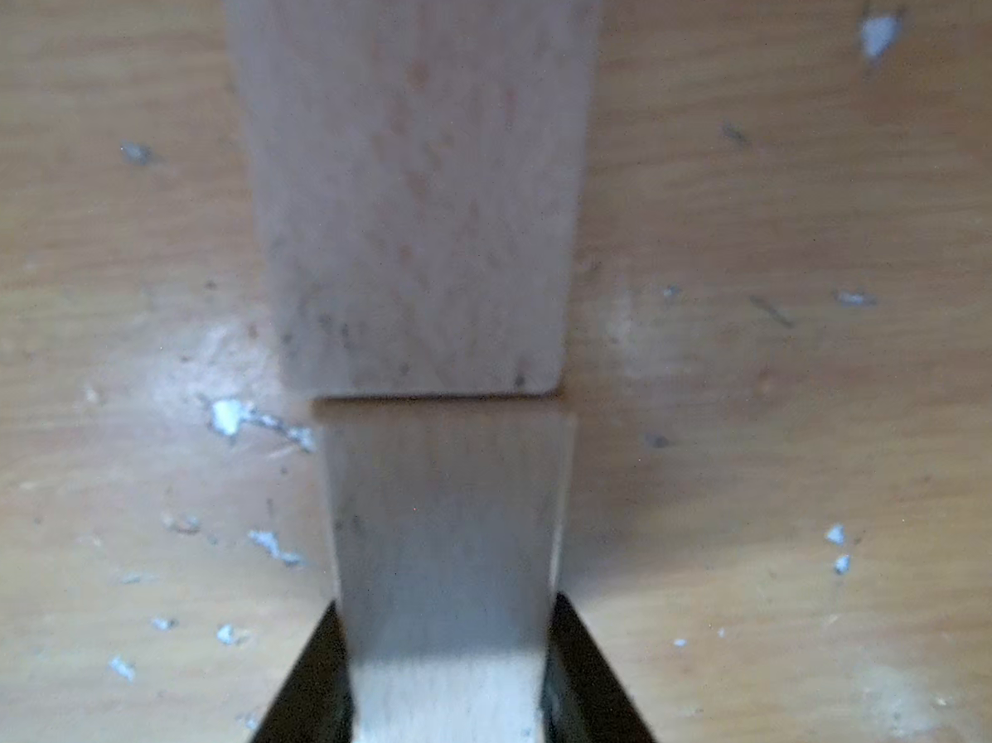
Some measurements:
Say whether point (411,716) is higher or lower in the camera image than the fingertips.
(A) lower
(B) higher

A

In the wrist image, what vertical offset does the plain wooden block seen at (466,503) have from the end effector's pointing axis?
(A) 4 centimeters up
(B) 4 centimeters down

A

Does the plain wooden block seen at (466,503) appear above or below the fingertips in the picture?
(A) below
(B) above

B

